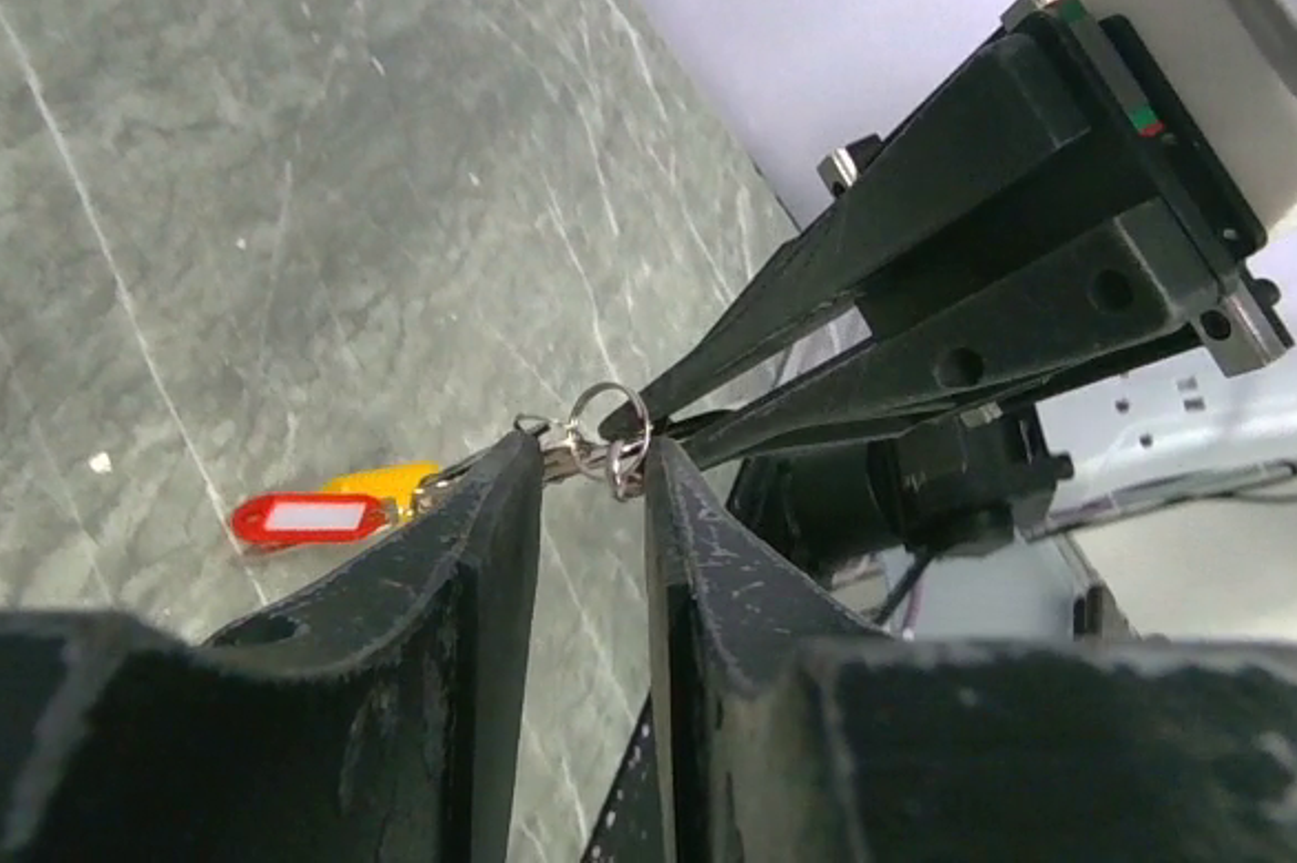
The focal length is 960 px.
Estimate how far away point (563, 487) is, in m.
0.423
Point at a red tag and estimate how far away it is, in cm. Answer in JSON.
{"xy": [277, 518], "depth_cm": 30.4}
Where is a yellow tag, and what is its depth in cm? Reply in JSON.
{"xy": [388, 485], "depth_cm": 33.3}
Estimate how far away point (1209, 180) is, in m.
0.164
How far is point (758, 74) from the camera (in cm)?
70.5
